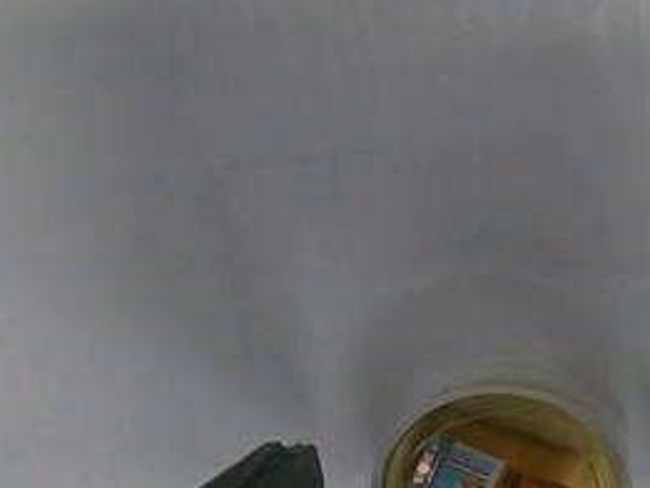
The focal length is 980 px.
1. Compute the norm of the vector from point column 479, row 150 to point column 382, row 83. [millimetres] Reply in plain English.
About 17mm.
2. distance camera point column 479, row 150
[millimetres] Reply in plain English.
Depth: 140mm.
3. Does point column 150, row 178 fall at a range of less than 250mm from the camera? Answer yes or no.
Yes
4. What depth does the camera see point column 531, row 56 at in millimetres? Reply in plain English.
Roughly 135mm from the viewpoint.
